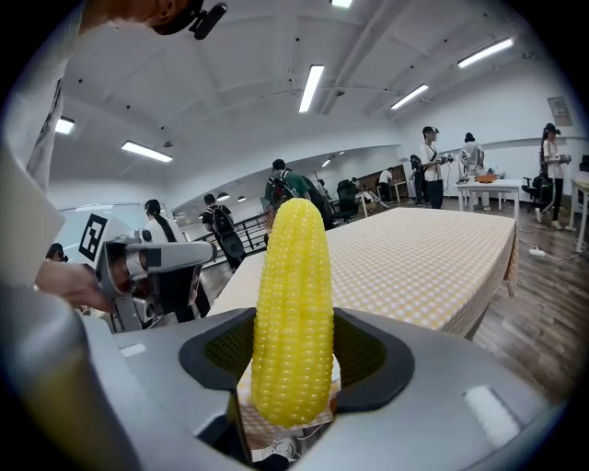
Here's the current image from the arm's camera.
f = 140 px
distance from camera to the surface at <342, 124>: 3.37m
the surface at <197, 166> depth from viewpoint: 3.14m
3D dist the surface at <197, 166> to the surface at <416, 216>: 4.61m
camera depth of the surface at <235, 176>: 3.35m
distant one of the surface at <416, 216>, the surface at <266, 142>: the surface at <266, 142>
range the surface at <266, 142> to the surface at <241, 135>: 0.72m
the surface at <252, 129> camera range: 3.14m
